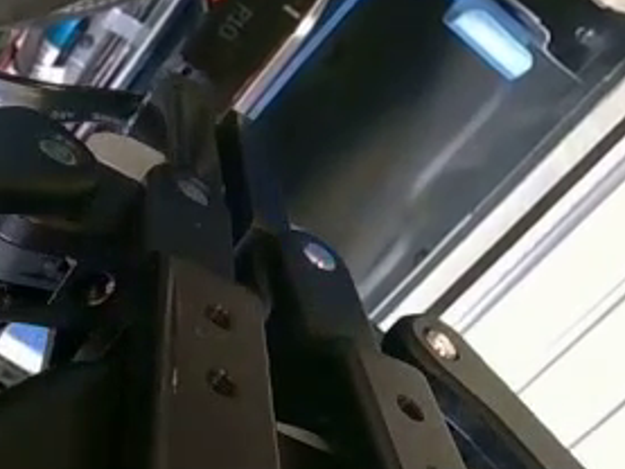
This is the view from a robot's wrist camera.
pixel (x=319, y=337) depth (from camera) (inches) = 4.3
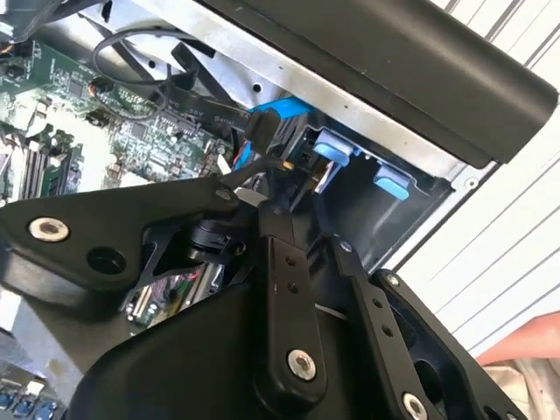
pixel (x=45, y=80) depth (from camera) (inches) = 11.6
